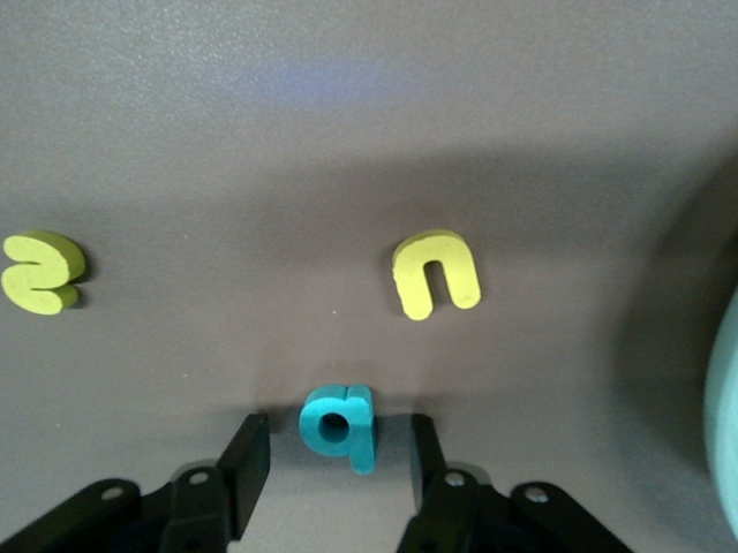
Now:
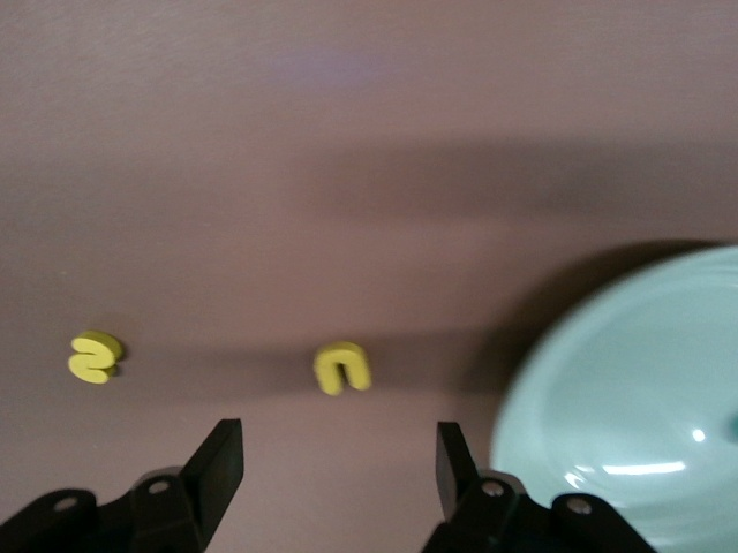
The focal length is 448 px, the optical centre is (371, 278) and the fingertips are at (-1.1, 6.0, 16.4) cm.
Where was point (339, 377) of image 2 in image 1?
[428, 287]
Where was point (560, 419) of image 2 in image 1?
out of view
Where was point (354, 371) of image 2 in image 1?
[452, 273]
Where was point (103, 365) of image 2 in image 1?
[54, 283]
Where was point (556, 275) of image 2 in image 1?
out of view
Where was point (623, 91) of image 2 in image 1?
out of view
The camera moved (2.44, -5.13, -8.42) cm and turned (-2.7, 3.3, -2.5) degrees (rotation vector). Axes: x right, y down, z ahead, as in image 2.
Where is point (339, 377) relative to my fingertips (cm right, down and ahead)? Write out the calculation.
In image 1: (428, 287)
Lens distortion: small
Without the rotation = (428, 287) rotated by (2.7, -3.3, 2.5) degrees = (402, 268)
Disparity in y = 268 − 377 = -109 px
Pixels from centre = 268 − 278 = -10 px
Depth = (focal length × move down − pixels from centre × move ahead) / disparity = (448 × (-5.13) − (-10) × (-8.42)) / (-109) = (-2298.24 − 84.2) / (-109) = -2382.44 / (-109) = 21.9 cm
Right of the camera = (x − centre x) × depth / focal length = (339 − 371) × 21.9 / 448 = -1.6 cm
Down from the camera = (y − centre y) × depth / focal length = (377 − 278) × 21.9 / 448 = 4.8 cm
From the fingertips = (right, down, depth) − fingertips = (-1.6, 4.8, 21.9) − (-1.1, 6.0, 16.4) = (-0.5, -1.2, 5.5) cm
Would closing now pinch that exact spot? no
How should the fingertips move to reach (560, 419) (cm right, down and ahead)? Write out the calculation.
In image 1: out of view, so can't triangulate
Estimated depth ≈ 22.9 cm
Right of the camera ≈ 9.8 cm
Down from the camera ≈ 7.3 cm
From the fingertips = (right, down, depth) − fingertips = (9.8, 7.3, 22.9) − (-1.1, 6.0, 16.4) = (10.9, 1.3, 6.5) cm
Would closing now pinch that exact spot? no
